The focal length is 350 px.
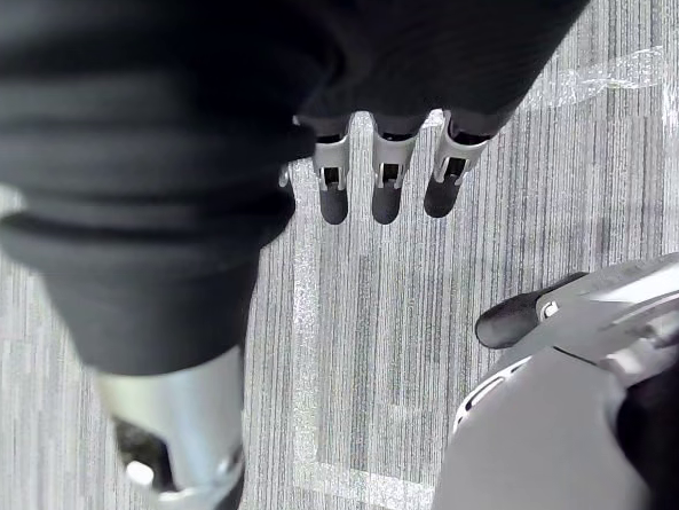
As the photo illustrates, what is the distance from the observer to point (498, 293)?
0.531 metres

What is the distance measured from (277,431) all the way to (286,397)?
0.070 m

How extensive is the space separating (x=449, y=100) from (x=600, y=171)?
1.798ft

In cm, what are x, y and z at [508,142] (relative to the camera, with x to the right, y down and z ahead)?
(25.3, -16.7, 54.2)

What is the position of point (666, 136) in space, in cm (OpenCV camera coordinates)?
(43.9, -15.8, 48.7)

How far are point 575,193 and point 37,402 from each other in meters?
1.173

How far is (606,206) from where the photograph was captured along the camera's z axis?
504 millimetres

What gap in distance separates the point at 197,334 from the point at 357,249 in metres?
0.536

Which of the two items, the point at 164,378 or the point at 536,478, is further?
the point at 536,478

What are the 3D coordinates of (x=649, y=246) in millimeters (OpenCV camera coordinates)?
(419, -10, 486)

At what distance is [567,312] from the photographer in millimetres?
196

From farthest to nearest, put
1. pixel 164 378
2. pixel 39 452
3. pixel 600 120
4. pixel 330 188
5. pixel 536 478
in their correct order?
pixel 39 452 > pixel 600 120 > pixel 330 188 > pixel 536 478 > pixel 164 378

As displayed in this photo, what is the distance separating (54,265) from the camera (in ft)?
0.164

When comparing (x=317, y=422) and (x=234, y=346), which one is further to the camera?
(x=317, y=422)

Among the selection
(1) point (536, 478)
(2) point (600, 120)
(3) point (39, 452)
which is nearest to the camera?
(1) point (536, 478)

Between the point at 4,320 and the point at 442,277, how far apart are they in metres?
1.040

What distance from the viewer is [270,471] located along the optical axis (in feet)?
2.055

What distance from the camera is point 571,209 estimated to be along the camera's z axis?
514 millimetres

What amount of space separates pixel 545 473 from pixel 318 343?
0.518m

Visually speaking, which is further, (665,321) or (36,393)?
(36,393)

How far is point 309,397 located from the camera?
0.608 m

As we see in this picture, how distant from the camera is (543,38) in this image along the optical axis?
0.069 meters

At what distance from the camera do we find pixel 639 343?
128mm
